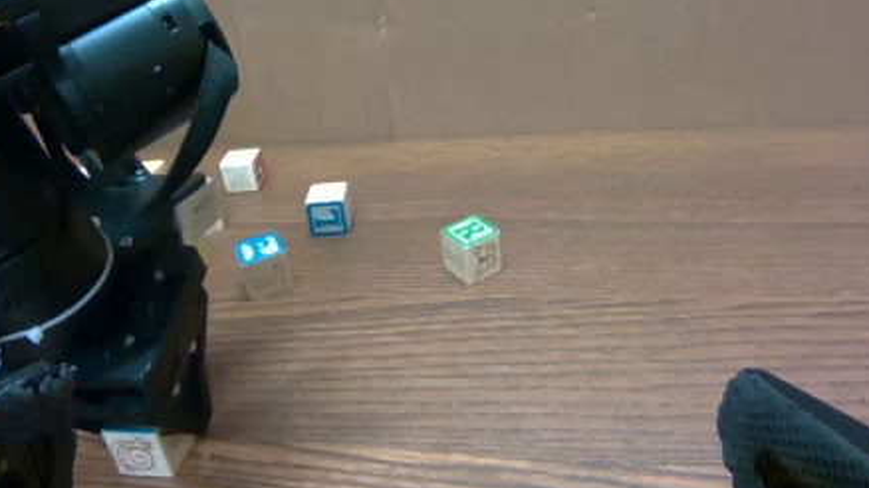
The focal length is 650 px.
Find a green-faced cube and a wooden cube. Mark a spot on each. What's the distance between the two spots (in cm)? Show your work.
Green-faced cube: at (471, 237), depth ≈ 41.7 cm
Wooden cube: at (149, 453), depth ≈ 30.2 cm
Offset in the image plane ≈ 18.5 cm
Depth offset = 41.7 − 30.2 = 11.5 cm
Total distance = √(offset in the image plane² + depth offset²) = √(18.5² + 11.5²) = 21.8 cm
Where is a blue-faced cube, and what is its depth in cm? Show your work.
Location: (330, 213)
Edges: (329, 183), (329, 235)
Size in pixels = 235 − 183 = 52 px
Physical size ≈ 4.0 cm
Distance from the camera = focal length × physical size / size in pixels = 650 × 4.0 / 52 = 50.0 cm
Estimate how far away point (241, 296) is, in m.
0.442
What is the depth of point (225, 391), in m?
0.361
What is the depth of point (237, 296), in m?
0.443
